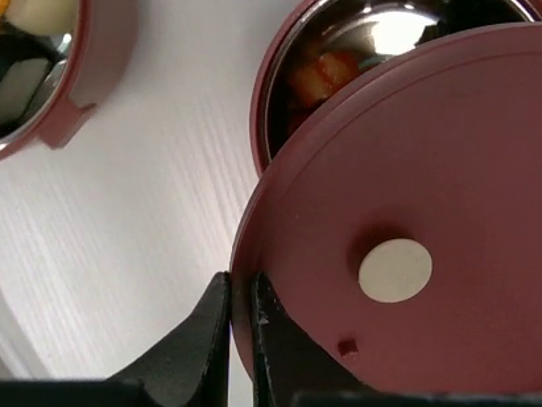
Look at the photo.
measured depth of point [521, 223] ... 15.2 cm
measured depth of point [524, 105] ... 13.5 cm
measured depth of point [45, 321] ... 32.5 cm
measured depth of point [492, 130] ... 13.7 cm
measured depth of point [488, 196] ... 14.7 cm
